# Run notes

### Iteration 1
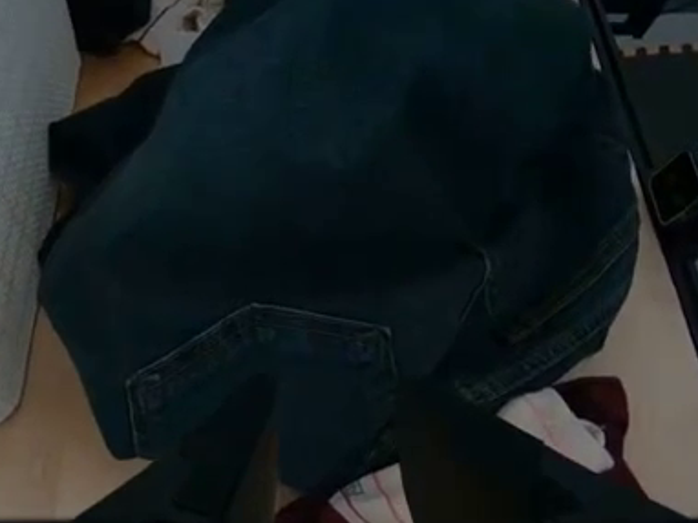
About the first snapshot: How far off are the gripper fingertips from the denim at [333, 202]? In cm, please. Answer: 16.2

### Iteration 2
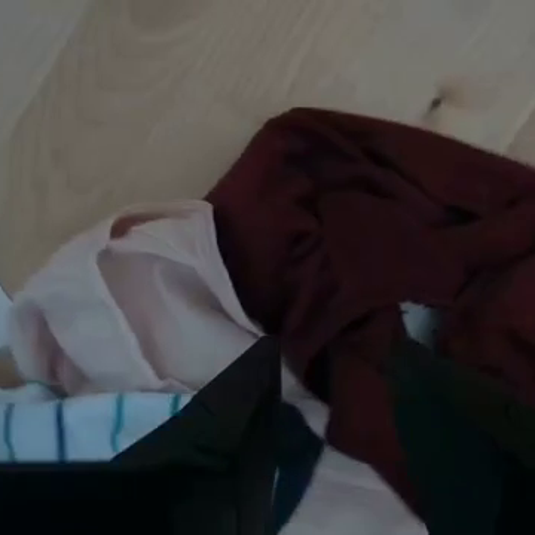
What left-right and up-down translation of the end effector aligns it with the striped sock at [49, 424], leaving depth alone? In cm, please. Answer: left by 9.6, down by 5.3

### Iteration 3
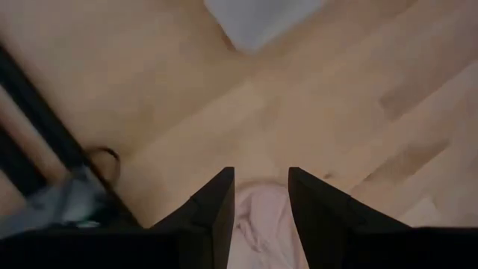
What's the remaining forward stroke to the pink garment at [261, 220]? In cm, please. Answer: 18.3
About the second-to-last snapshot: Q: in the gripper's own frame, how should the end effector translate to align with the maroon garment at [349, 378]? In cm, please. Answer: right by 1.2, down by 4.5
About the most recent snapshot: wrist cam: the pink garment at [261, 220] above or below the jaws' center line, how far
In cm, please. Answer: down by 17.1
